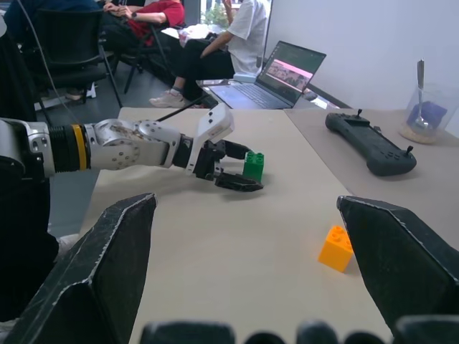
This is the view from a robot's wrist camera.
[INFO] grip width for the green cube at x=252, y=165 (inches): 1.2
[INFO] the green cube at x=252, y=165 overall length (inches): 1.7
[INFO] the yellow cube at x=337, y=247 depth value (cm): 32.0
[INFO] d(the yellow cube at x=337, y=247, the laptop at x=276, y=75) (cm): 104.2
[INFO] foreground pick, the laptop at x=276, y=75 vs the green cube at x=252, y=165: green cube
